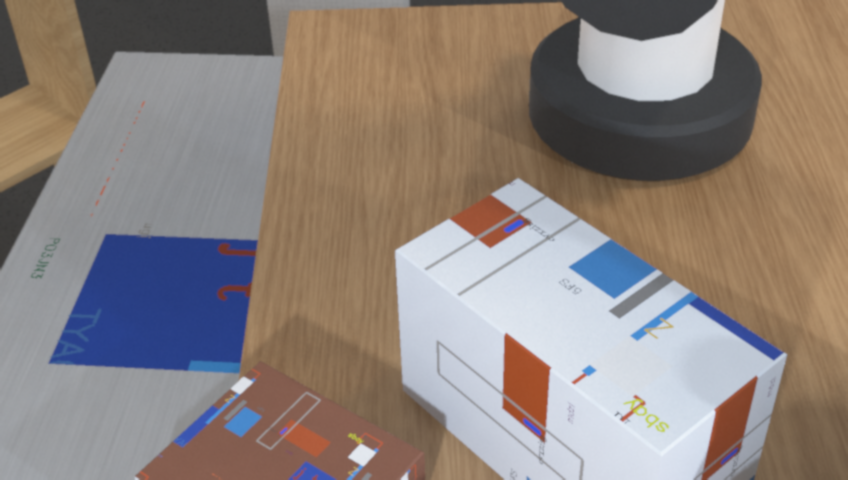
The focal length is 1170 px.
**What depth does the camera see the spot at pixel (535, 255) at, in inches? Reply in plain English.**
About 17.3 inches from the camera.

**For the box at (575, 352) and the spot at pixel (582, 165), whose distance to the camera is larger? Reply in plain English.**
The spot at pixel (582, 165), by depth.

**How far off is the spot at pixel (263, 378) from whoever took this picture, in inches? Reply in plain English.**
It's about 18.4 inches away.

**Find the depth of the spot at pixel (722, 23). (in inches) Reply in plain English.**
Roughly 28.0 inches from the viewpoint.

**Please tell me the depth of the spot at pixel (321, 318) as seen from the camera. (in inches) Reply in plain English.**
That's 20.9 inches.

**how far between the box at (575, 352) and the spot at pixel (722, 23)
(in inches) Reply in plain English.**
About 14.8 inches apart.

